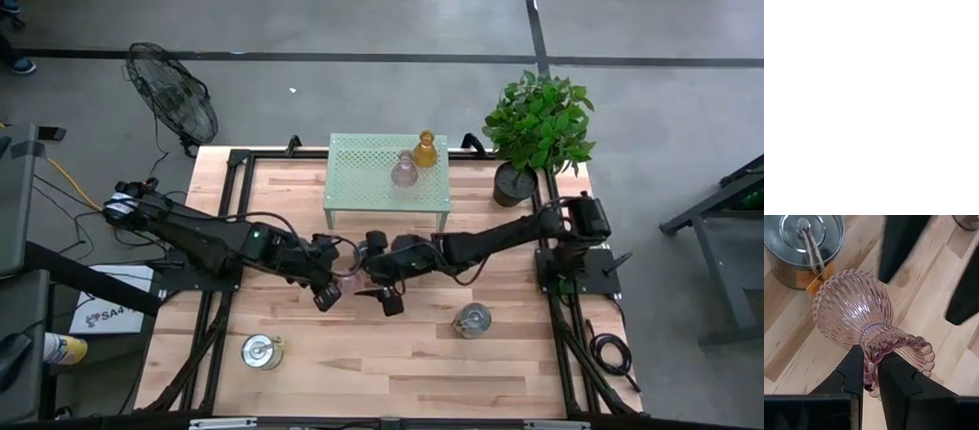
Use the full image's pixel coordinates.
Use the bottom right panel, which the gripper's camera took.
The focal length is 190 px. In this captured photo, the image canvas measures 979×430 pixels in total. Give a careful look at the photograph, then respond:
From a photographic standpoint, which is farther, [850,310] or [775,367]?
[775,367]

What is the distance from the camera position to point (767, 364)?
219 millimetres

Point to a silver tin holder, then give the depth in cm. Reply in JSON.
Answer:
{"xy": [801, 242], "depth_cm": 15.4}

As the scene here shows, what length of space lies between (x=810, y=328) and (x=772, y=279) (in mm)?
75

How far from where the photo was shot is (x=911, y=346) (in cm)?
10.1

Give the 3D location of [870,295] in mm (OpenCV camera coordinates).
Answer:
(-1, -17, 129)

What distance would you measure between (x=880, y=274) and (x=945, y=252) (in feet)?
0.86

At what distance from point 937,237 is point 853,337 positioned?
261mm

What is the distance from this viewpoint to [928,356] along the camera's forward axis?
10.1cm

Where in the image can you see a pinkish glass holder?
[856,311]

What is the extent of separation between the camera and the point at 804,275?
0.579 feet

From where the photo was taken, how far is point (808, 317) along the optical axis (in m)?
0.24

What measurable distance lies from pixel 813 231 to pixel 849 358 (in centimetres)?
12.3

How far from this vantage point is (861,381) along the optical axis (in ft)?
0.22

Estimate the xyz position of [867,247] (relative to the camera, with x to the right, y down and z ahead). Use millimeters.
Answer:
(-7, -102, 268)

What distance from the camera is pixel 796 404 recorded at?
3.3cm

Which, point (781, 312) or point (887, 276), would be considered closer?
point (887, 276)

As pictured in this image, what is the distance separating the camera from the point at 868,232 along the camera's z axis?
0.884 ft

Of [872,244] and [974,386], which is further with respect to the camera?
[974,386]
